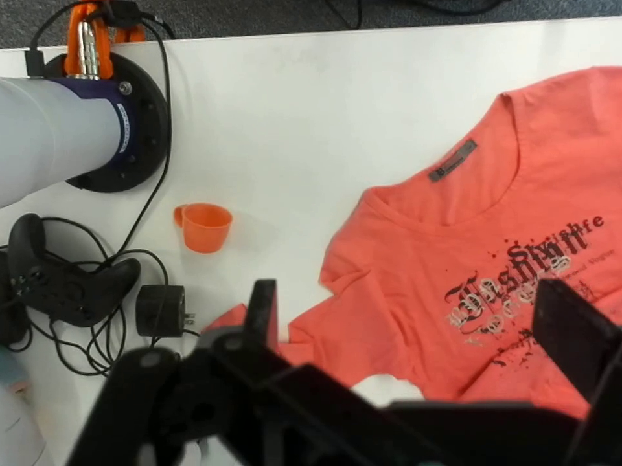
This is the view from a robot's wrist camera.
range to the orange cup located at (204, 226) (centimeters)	52.4
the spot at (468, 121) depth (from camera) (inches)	21.4
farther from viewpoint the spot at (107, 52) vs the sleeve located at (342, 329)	sleeve located at (342, 329)
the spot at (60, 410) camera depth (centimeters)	66.4
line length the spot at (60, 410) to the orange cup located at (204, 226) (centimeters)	37.2
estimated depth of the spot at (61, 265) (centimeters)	55.5
